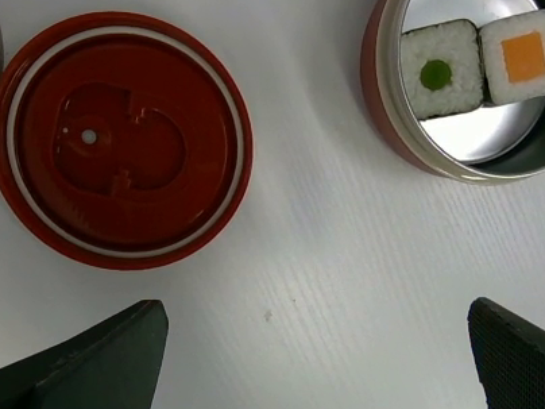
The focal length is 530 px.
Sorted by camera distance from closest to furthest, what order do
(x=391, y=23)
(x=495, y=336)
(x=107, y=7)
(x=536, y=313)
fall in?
(x=495, y=336), (x=391, y=23), (x=107, y=7), (x=536, y=313)

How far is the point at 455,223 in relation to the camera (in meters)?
0.29

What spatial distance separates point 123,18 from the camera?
246 millimetres

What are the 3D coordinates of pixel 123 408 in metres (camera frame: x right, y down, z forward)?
(-0.034, 0.046, 0.118)

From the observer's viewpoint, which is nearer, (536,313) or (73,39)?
(73,39)

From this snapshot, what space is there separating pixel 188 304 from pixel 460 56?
0.590 feet

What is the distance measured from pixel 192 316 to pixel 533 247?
0.20 metres

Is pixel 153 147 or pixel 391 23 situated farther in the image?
pixel 153 147

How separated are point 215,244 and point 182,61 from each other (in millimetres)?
90

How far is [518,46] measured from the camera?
0.822ft

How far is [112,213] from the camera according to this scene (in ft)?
0.85

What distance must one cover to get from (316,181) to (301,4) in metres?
0.09

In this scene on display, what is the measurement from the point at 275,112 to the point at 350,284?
9.9 cm

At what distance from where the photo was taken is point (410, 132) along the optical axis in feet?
0.77

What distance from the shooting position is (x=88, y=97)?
0.836ft

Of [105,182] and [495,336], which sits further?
[105,182]

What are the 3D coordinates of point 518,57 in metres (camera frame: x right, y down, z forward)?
(0.119, -0.071, 0.251)

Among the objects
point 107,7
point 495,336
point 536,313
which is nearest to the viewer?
point 495,336

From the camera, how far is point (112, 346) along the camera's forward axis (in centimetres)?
11.3

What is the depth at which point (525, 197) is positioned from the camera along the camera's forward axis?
292 millimetres

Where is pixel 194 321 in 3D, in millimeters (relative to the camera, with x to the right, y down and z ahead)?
(-41, 62, 278)

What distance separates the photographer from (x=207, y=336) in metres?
0.28
